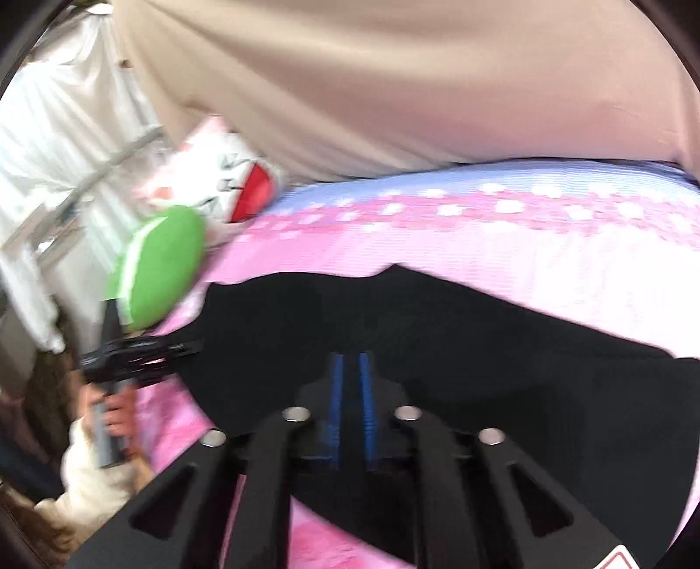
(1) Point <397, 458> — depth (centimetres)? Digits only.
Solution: 6.5
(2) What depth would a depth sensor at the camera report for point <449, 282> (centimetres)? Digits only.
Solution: 24.7
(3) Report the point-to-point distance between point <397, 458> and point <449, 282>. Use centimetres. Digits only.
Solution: 20.8
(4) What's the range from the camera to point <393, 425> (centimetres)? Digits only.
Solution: 7.6
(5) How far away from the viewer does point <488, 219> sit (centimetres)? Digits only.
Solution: 31.3
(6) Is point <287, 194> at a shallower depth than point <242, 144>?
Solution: no
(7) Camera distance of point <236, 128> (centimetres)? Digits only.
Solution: 60.0
